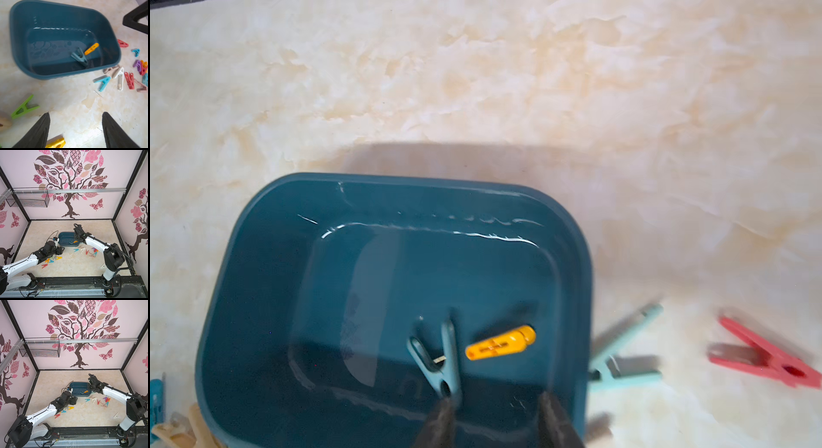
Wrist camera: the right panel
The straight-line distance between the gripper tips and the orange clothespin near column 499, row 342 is 103mm.
